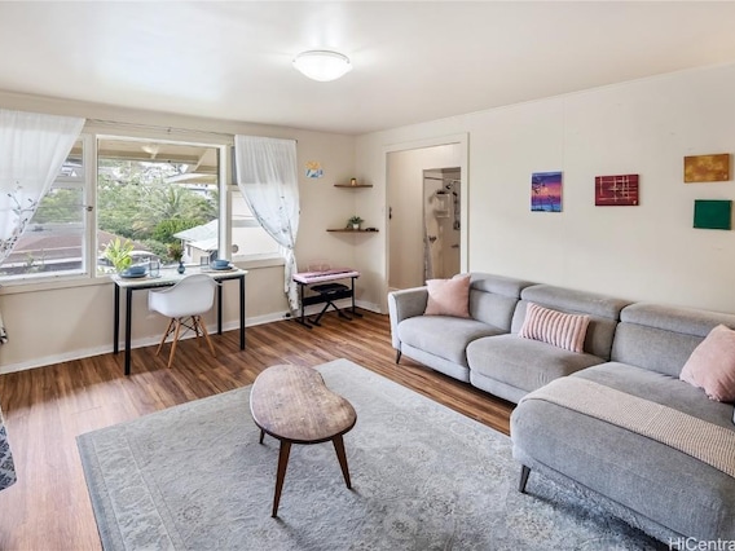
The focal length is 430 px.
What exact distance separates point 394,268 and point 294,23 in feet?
14.2

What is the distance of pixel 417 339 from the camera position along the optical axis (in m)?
3.68

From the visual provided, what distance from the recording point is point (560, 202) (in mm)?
3775

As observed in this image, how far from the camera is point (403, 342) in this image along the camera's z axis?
3877 mm

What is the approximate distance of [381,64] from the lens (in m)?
2.88

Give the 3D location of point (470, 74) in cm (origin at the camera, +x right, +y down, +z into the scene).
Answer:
(75, -148, 315)

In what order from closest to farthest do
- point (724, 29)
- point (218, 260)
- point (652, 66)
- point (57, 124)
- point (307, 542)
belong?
point (307, 542) < point (724, 29) < point (652, 66) < point (57, 124) < point (218, 260)

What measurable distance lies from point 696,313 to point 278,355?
338 cm

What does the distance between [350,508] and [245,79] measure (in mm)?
2989

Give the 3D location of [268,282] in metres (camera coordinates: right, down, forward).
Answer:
(-1.26, 0.09, 5.40)

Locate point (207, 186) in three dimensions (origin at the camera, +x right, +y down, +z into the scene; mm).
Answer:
(-1867, -1034, 4952)

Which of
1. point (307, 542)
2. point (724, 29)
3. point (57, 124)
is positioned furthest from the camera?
point (57, 124)

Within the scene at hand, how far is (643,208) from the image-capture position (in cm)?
330

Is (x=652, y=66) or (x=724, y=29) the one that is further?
(x=652, y=66)

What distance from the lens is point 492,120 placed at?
13.9 ft

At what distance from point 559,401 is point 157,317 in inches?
158

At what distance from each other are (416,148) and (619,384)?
3523mm

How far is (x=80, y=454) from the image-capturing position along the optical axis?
97.5 inches

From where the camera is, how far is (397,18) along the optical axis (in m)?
2.21

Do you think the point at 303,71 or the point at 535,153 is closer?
the point at 303,71

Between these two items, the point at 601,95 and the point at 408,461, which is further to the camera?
the point at 601,95

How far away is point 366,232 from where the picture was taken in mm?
5879

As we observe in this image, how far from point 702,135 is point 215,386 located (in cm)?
404
